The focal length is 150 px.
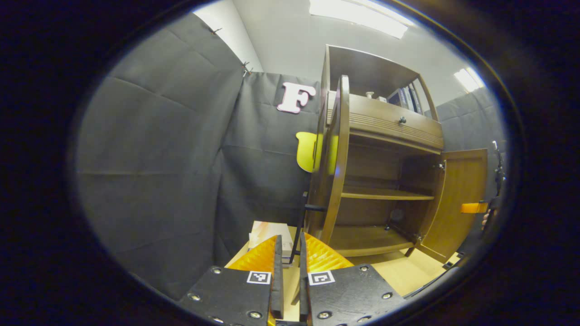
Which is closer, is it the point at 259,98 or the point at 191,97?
the point at 191,97

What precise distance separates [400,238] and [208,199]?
1.17 meters

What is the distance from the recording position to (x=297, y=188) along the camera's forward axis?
99.4 centimetres

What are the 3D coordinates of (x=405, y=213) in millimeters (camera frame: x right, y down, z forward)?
(698, 331, 615)

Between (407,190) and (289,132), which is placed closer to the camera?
(407,190)

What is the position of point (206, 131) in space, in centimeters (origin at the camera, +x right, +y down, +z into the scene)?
(-47.4, -21.8, 71.0)

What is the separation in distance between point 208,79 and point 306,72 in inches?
84.76

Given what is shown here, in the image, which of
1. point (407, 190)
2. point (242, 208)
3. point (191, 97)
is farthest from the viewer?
point (242, 208)

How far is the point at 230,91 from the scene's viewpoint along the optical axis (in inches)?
34.22

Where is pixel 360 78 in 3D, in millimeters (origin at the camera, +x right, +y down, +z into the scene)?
(478, -668, 724)

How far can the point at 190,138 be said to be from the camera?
23.61 inches

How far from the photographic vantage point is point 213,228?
74.9 cm

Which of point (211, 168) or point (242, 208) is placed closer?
point (211, 168)

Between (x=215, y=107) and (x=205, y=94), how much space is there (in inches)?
4.89

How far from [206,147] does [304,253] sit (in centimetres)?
81.6

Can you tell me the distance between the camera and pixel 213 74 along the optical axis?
653mm

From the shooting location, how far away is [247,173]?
0.96 metres

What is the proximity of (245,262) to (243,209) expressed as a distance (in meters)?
0.94

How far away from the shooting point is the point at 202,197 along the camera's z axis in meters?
0.69

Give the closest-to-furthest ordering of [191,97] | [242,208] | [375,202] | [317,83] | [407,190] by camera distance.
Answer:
[191,97], [407,190], [375,202], [242,208], [317,83]

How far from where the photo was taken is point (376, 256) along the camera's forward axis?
46.4 cm

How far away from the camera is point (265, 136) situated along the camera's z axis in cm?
100.8

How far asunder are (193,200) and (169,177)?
0.21 m
